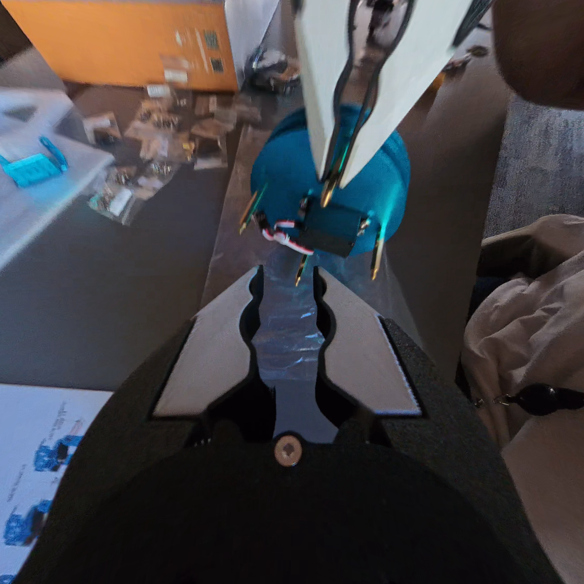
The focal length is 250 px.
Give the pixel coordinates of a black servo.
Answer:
[328,227]

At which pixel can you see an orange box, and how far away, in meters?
[126, 41], 0.319 meters

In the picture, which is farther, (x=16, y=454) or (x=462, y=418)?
(x=16, y=454)

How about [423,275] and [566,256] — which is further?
[566,256]

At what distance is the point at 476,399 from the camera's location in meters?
0.271

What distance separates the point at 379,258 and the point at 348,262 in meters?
0.064

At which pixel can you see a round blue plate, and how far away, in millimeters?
[278, 158], 165 millimeters

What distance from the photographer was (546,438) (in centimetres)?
21.6

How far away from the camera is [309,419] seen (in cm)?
18.9

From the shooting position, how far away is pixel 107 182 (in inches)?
11.33

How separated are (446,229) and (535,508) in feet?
0.825

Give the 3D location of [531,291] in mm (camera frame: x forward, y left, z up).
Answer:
(323, -316, 0)

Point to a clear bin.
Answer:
(61,131)

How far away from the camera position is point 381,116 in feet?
0.361

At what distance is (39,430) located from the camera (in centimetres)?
18.7

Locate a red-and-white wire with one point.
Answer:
(278, 232)

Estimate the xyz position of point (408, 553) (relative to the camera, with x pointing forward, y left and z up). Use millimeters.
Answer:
(39, -19, -42)

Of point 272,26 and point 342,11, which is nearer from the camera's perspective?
point 342,11

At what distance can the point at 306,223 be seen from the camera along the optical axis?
0.532 ft

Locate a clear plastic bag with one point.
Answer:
(287,341)

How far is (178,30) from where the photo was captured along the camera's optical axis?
301 millimetres

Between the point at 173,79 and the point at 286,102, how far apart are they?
6.21 inches

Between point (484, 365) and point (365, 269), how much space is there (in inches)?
7.37
